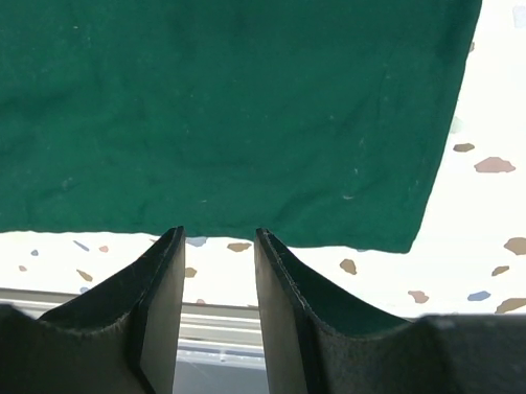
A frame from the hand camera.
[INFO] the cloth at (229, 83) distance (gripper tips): 100 millimeters.
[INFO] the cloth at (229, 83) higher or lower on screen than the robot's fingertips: Higher.
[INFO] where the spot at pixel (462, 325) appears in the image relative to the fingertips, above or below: Below.
